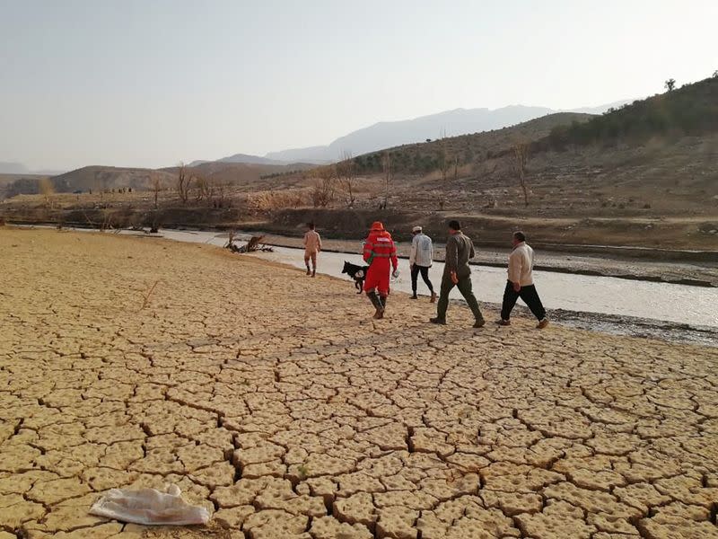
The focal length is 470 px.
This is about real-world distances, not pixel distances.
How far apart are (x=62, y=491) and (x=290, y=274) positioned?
10199 millimetres

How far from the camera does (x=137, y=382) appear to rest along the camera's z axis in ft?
15.6

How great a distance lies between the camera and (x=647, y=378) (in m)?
5.21

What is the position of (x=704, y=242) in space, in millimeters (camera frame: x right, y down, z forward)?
(11564, -885, 15820)

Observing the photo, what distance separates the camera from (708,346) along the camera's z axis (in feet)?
23.1

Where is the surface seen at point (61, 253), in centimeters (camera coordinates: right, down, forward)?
(-924, -49, 1470)

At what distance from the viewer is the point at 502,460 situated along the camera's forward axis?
3541mm

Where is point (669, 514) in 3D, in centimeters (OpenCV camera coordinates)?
(195, 154, 297)

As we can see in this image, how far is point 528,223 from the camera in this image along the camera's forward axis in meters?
21.0

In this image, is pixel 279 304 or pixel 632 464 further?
pixel 279 304

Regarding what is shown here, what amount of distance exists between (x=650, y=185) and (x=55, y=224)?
41.3 meters

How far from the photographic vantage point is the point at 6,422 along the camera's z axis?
151 inches

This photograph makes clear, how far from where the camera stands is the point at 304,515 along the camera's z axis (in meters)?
2.90

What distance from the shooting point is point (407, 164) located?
62.3m

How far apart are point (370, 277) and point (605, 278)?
9.61m

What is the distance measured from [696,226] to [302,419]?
18.2 m

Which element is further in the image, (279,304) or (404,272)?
(404,272)

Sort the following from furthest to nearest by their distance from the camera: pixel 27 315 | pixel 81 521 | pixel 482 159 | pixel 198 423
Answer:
pixel 482 159, pixel 27 315, pixel 198 423, pixel 81 521

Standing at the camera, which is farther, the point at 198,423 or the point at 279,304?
the point at 279,304

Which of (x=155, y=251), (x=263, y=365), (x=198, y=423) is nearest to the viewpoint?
(x=198, y=423)

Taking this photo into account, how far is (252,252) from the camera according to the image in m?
20.5

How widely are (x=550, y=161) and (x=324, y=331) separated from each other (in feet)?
135

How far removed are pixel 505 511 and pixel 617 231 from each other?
18210mm
